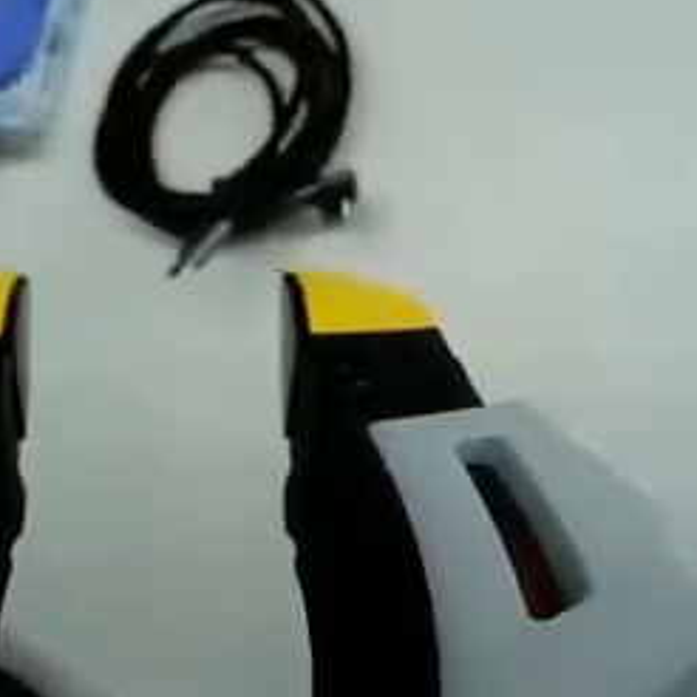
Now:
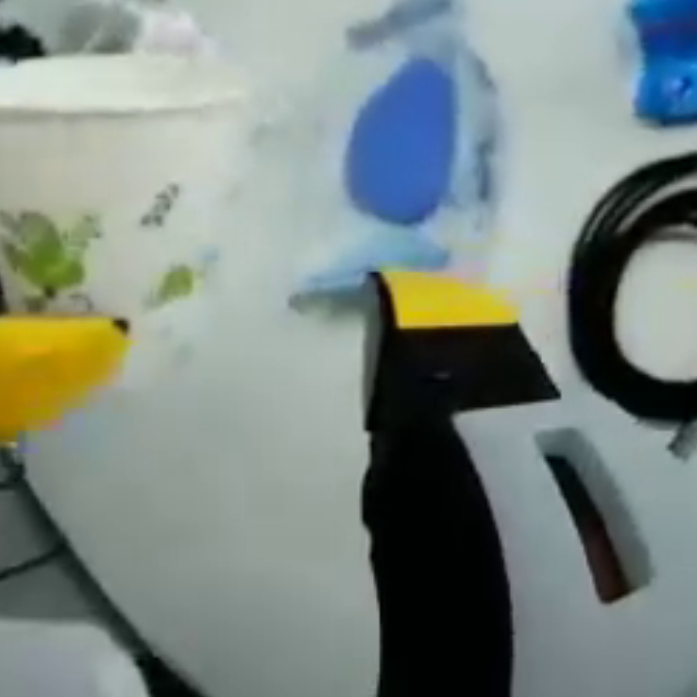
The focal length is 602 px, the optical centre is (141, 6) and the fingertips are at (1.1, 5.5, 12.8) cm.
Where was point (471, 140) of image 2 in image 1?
[56, 12]
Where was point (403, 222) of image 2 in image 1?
out of view
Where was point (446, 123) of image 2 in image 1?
[42, 1]
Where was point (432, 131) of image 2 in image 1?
[30, 10]
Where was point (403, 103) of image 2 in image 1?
out of view
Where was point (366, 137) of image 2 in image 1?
out of view
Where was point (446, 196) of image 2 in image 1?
[30, 62]
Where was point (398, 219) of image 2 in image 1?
out of view
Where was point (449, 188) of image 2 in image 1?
[33, 55]
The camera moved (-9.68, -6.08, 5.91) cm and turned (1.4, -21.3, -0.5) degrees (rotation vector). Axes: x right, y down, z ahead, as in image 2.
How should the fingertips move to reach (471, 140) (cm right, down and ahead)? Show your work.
In image 1: (56, 12)
Lens distortion: too large to triangulate
Depth by eye ≈ 28.2 cm
Right of the camera ≈ 17.7 cm
Down from the camera ≈ 7.2 cm
Offset = (right, down, depth) - fingertips = (17.7, 7.2, 28.2) - (1.1, 5.5, 12.8) = (16.6, 1.7, 15.4) cm
If I closed now, would that point be between the fingertips? no
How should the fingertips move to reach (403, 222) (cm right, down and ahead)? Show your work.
In image 1: out of view, so can't triangulate
Depth by eye ≈ 28.7 cm
Right of the camera ≈ 14.1 cm
Down from the camera ≈ 11.7 cm
Offset = (right, down, depth) - fingertips = (14.1, 11.7, 28.7) - (1.1, 5.5, 12.8) = (13.0, 6.2, 15.9) cm
If I closed now, would that point be between the fingertips? no
